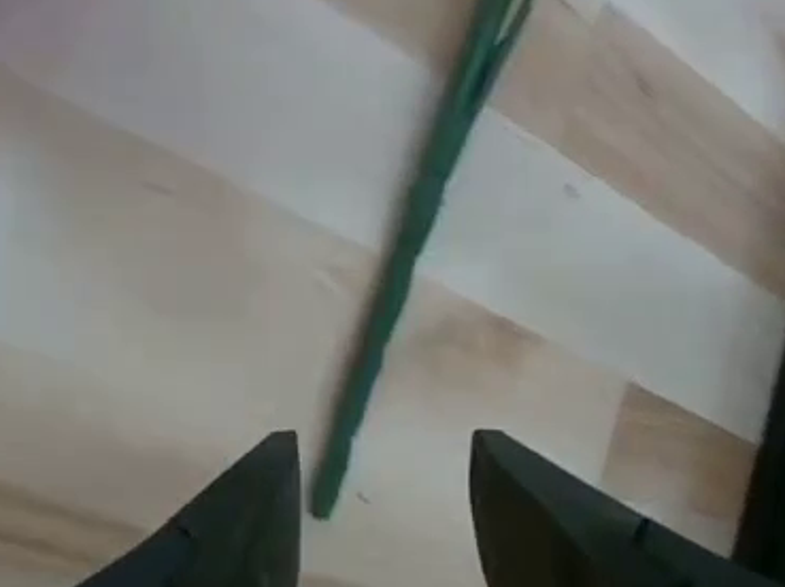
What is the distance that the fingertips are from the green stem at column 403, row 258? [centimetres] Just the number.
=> 5.6
